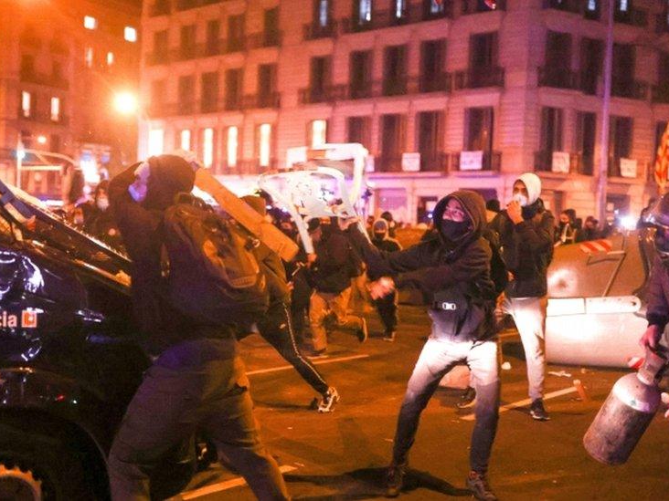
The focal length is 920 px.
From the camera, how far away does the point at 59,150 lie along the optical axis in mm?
64656

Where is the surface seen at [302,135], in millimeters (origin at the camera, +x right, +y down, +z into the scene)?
(-1576, -5583, 44538)

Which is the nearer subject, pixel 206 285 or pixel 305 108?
pixel 206 285

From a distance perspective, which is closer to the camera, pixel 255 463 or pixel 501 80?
pixel 255 463

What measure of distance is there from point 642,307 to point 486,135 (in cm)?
3001

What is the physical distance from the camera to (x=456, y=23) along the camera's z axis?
3922cm

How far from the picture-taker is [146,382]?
12.3ft

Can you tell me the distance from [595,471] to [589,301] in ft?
11.0

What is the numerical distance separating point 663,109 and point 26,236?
130 ft

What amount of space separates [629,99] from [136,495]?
38.8 m

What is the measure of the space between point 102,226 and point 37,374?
6.63 m

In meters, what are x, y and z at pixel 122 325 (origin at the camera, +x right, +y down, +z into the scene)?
(-0.93, 0.33, 4.00)

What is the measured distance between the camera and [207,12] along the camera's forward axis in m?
49.3

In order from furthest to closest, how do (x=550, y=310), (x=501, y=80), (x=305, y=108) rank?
1. (x=305, y=108)
2. (x=501, y=80)
3. (x=550, y=310)

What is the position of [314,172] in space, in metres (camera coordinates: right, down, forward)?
(-0.18, -0.71, 8.34)

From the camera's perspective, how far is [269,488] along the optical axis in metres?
3.99

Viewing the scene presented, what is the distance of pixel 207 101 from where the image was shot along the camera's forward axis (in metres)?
49.5

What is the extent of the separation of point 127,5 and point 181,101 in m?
22.7

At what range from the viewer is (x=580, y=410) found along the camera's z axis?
806cm

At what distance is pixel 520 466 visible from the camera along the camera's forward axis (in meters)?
6.25

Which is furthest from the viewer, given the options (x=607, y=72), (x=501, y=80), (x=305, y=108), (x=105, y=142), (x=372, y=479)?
(x=105, y=142)

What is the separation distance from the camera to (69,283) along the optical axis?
3887 millimetres
